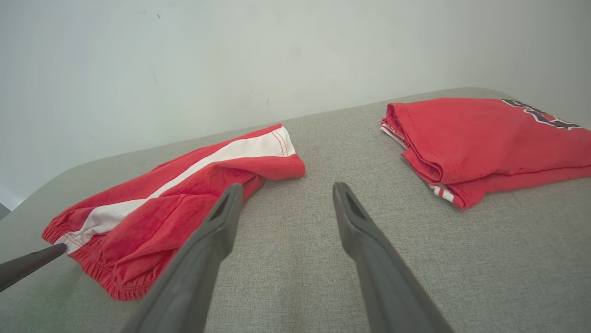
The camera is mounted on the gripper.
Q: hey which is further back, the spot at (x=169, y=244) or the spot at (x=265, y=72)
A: The spot at (x=265, y=72).
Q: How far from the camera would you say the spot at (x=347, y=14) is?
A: 0.483 m.
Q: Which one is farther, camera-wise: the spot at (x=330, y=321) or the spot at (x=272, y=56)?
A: The spot at (x=272, y=56).
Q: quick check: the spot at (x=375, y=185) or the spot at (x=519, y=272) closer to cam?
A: The spot at (x=519, y=272).
